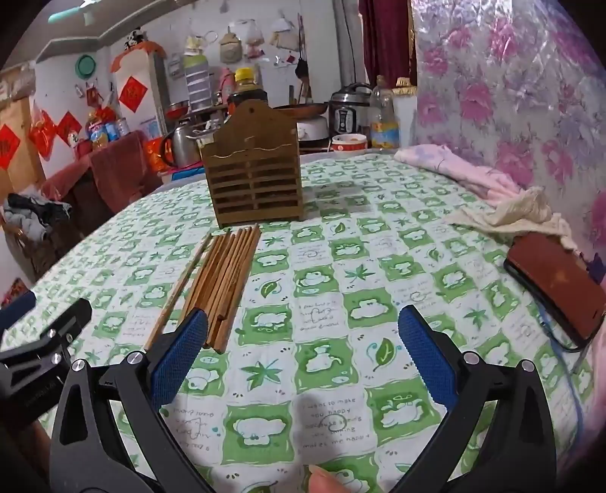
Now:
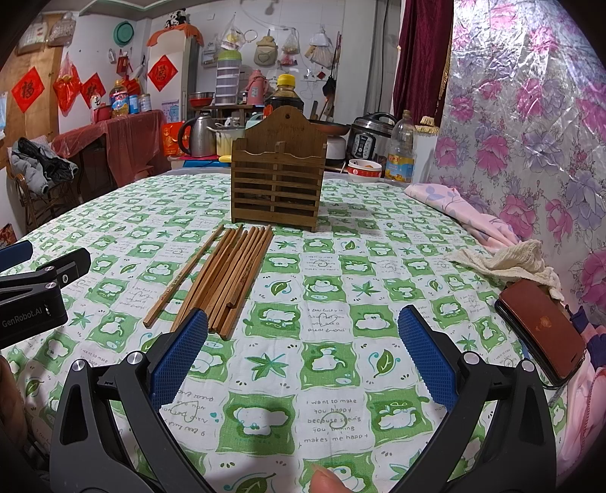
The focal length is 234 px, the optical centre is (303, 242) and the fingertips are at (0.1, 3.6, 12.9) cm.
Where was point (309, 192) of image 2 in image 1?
[288, 182]
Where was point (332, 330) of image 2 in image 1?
[325, 325]
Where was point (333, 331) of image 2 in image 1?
[327, 326]
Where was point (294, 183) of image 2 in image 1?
[271, 176]
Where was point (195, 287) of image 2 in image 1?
[188, 304]
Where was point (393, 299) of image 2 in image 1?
[390, 279]
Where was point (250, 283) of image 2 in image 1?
[240, 289]
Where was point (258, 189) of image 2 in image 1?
[237, 190]
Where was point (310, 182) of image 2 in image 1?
[286, 172]
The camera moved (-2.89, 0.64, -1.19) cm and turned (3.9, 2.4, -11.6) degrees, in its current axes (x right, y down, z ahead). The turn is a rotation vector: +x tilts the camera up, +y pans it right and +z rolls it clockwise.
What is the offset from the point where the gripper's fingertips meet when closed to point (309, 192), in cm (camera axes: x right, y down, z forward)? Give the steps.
Same point in image 1: (288, 182)
Lens distortion: small
Without the rotation = (288, 182) rotated by (-3.9, -2.4, 11.6) degrees = (289, 196)
Disparity in x = 289 - 309 = -20 px
Pixels from centre = 289 - 303 = -14 px
Depth = (focal length * move right - pixels from centre * move ahead) / disparity = (234 * (-2.89) - (-14) * (-1.19)) / (-20) = (-676.26 - 16.66) / (-20) = -692.92 / (-20) = 34.6 cm
Right of the camera = (x - centre x) * depth / focal length = (309 - 303) * 34.6 / 234 = 0.9 cm
Down from the camera = (y - centre y) * depth / focal length = (192 - 242) * 34.6 / 234 = -7.4 cm
From the fingertips = (right, down, depth) - fingertips = (0.9, -7.4, 34.6) - (0.1, 3.6, 12.9) = (0.8, -11.0, 21.7) cm
Between the fingers? no
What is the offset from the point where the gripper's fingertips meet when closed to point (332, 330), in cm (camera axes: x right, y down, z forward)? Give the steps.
Same point in image 1: (325, 325)
Lens distortion: small
Without the rotation = (325, 325) rotated by (-3.9, -2.4, 11.6) degrees = (296, 345)
Disparity in x = 296 - 332 = -36 px
Pixels from centre = 296 - 303 = -7 px
Depth = (focal length * move right - pixels from centre * move ahead) / disparity = (234 * (-2.89) - (-7) * (-1.19)) / (-36) = (-676.26 - 8.33) / (-36) = -684.59 / (-36) = 19.0 cm
Right of the camera: about 2.4 cm
Down from the camera: about 7.5 cm
From the fingertips = (right, down, depth) - fingertips = (2.4, 7.5, 19.0) - (0.1, 3.6, 12.9) = (2.3, 3.9, 6.1) cm
Between the fingers? no
